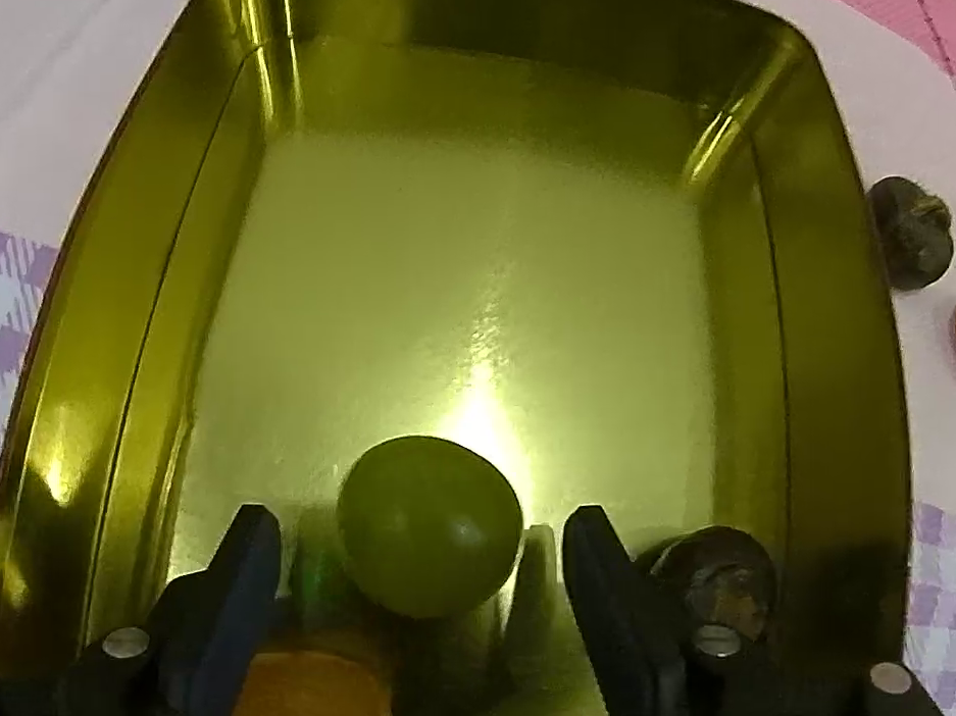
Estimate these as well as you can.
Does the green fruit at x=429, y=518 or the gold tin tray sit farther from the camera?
the gold tin tray
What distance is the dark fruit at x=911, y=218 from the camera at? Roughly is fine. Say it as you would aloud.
one hundred fifty-nine millimetres
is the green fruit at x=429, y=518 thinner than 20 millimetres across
no
